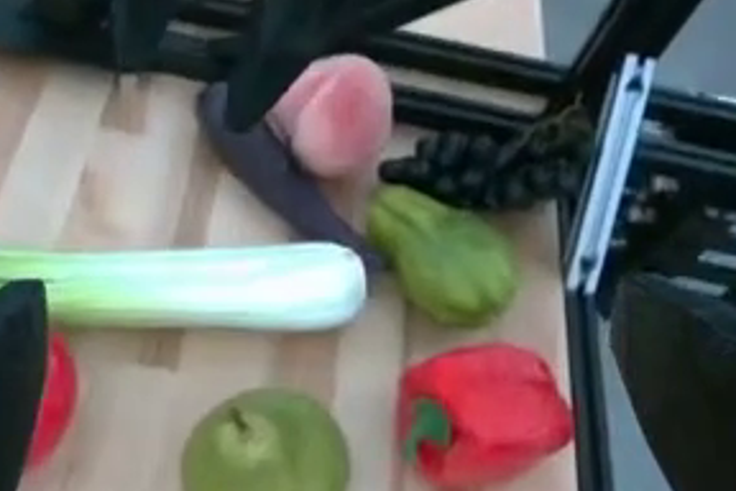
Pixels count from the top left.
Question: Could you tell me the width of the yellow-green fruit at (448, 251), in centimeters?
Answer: 6.1 cm.

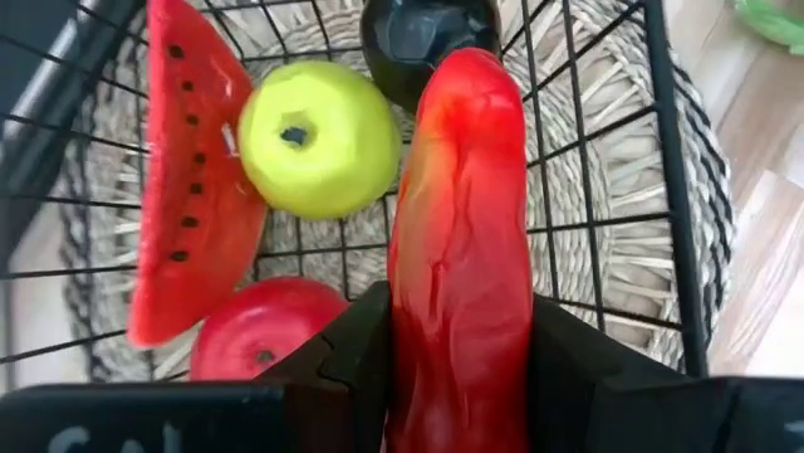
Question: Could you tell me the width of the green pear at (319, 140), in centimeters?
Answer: 6.6 cm.

